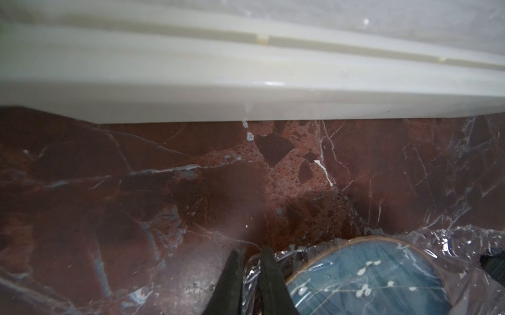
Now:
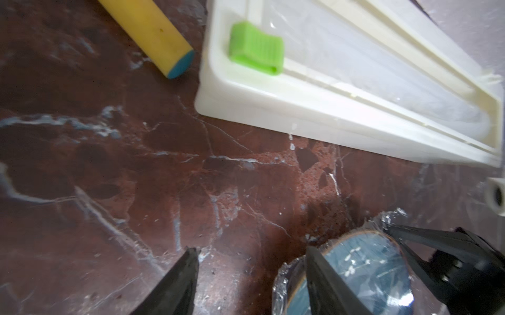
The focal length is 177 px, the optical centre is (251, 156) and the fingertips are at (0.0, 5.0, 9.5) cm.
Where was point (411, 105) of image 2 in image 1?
[405, 29]
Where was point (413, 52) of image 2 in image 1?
out of view
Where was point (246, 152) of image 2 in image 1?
[180, 158]
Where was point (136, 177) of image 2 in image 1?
[31, 220]
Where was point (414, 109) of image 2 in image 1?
[415, 36]
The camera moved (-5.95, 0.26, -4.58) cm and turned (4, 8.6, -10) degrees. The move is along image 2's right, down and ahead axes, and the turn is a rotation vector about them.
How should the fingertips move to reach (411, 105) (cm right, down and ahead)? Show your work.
Match in image 1: (405, 29)
Lens distortion: small
With the camera's turn undone = (405, 29) rotated by (-4, -8.6, 10) degrees = (374, 81)
Disparity in x = 374 − 411 = -37 px
Pixels from centre = 374 − 251 = 123 px
Depth = (focal length × move right − pixels from centre × move ahead) ÷ disparity = (177 × (-5.95) − 123 × (-4.58)) ÷ (-37) = (-1053.15 − (-563.34)) ÷ (-37) = -489.81 ÷ (-37) = 13.2 cm
Right of the camera ≈ 11.9 cm
Down from the camera ≈ -3.6 cm
From the fingertips = (right, down, depth) − fingertips = (11.9, -3.6, 13.2) − (0.0, 5.0, 9.5) = (11.9, -8.6, 3.7) cm
Between the fingers? no
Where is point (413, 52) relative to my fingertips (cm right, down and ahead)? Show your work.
Match in image 1: out of view, so can't triangulate
Estimated depth ≈ 13.6 cm
Right of the camera ≈ 12.5 cm
Down from the camera ≈ -7.5 cm
From the fingertips = (right, down, depth) − fingertips = (12.5, -7.5, 13.6) − (0.0, 5.0, 9.5) = (12.5, -12.5, 4.1) cm
Between the fingers? no
